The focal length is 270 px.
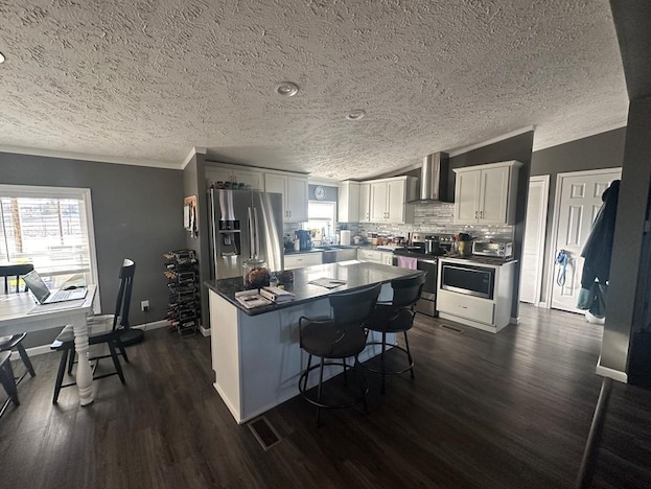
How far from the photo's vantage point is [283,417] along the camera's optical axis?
79.6 inches

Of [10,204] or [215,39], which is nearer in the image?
[215,39]

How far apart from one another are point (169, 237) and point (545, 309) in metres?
5.97

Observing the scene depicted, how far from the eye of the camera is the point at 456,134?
359 cm

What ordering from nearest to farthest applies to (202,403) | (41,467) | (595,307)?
(41,467)
(202,403)
(595,307)

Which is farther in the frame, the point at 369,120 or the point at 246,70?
the point at 369,120

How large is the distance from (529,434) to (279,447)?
1718 millimetres

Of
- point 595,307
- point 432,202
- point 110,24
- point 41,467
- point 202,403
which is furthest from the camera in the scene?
point 432,202

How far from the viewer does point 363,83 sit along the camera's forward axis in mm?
2125

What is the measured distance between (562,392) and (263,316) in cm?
263

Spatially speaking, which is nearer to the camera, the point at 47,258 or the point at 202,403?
the point at 202,403

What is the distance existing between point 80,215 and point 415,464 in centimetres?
411

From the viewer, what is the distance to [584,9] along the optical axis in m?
1.56

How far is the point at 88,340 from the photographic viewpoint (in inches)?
86.4

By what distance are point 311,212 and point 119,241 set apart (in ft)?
10.6

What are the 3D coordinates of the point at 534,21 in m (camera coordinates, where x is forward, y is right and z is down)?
(1.63, 1.26, -1.35)

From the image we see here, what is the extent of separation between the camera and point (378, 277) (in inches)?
101

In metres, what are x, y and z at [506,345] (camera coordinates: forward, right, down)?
(3.20, 2.15, 1.20)

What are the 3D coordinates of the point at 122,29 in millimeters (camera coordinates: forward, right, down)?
(1335, -1003, -1062)

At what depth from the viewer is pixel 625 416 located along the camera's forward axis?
192 centimetres

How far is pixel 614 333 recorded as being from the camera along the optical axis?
2457 millimetres

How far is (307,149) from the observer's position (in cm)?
361

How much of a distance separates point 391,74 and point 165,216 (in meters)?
3.26
